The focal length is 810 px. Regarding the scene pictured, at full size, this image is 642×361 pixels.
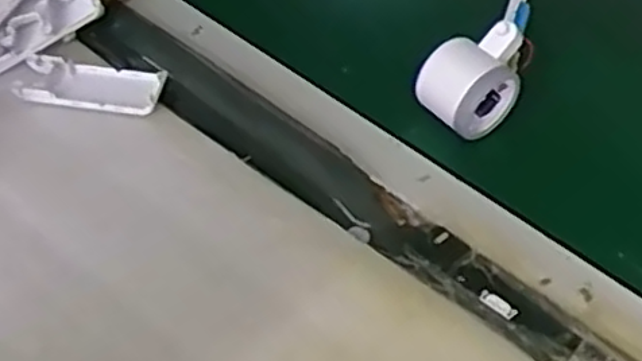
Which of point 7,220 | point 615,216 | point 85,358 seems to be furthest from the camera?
point 615,216

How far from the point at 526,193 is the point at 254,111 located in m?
0.299

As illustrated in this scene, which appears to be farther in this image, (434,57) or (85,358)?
(434,57)

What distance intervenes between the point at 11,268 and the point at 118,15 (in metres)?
0.222

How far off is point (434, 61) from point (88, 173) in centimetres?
25.4

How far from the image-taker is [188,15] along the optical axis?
0.661 metres

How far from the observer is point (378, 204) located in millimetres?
545

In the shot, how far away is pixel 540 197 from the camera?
76.4 centimetres

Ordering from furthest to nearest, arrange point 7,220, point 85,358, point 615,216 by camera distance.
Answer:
point 615,216 > point 7,220 > point 85,358

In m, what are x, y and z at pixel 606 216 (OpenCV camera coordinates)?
(0.273, 0.034, 0.776)

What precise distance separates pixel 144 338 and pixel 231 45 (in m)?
0.263

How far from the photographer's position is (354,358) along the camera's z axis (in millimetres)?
455

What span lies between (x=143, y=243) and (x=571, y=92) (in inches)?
16.46

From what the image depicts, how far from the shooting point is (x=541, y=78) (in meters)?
0.726

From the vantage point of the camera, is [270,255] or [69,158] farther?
[69,158]

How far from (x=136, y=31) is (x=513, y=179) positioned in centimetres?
36.2

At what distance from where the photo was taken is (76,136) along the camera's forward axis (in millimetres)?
569

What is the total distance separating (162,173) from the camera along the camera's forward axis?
1.826 feet

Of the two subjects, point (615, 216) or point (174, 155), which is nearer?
point (174, 155)

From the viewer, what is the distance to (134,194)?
0.550 metres

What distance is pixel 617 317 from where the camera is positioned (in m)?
0.499

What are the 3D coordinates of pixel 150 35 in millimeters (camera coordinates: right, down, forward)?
(-134, -114, 638)

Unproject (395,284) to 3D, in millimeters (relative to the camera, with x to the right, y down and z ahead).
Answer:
(46, 64, 496)
